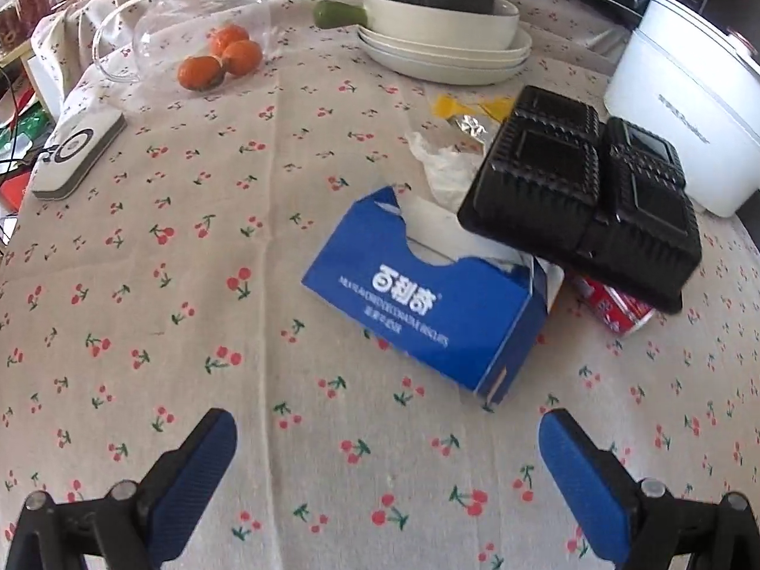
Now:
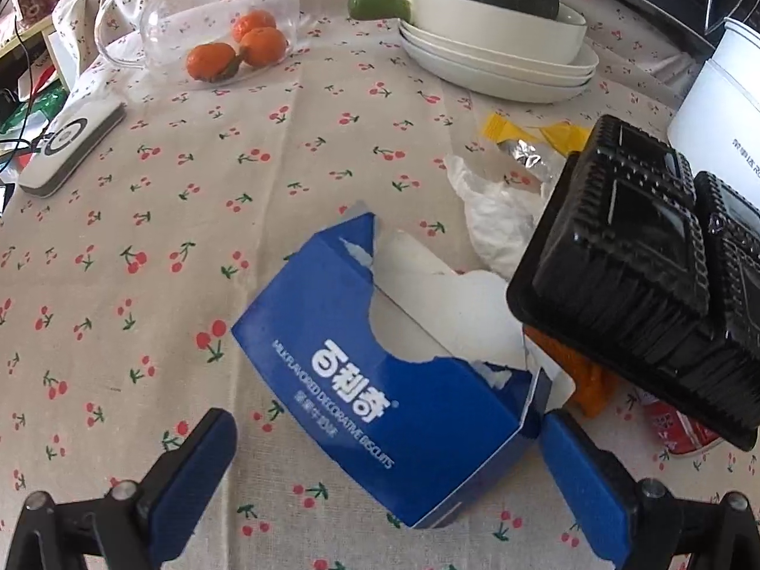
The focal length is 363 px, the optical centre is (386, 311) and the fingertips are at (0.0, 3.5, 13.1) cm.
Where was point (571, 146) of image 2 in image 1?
[504, 114]
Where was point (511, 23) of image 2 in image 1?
[453, 21]
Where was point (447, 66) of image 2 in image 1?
[402, 62]
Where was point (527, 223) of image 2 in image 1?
[472, 172]
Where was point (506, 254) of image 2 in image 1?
[459, 196]
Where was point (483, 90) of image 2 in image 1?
[433, 79]
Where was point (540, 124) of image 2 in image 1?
[482, 101]
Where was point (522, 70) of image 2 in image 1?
[465, 59]
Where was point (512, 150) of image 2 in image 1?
[459, 124]
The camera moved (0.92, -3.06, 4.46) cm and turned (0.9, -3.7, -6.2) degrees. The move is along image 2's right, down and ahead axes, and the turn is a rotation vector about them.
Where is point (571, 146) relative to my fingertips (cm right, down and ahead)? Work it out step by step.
Match in image 1: (504, 114)
Lens distortion: too large to triangulate
Depth ≈ 18.9 cm
Right of the camera ≈ 11.6 cm
Down from the camera ≈ -10.3 cm
From the fingertips = (right, down, depth) - fingertips = (11.6, -10.3, 18.9) - (0.0, 3.5, 13.1) = (11.6, -13.8, 5.8) cm
Between the fingers? no
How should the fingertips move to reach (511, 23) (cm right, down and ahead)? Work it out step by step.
Match in image 1: (453, 21)
Lens distortion: too large to triangulate
Depth ≈ 17.3 cm
Right of the camera ≈ 8.3 cm
Down from the camera ≈ -19.1 cm
From the fingertips = (right, down, depth) - fingertips = (8.3, -19.1, 17.3) - (0.0, 3.5, 13.1) = (8.3, -22.6, 4.2) cm
Between the fingers? no
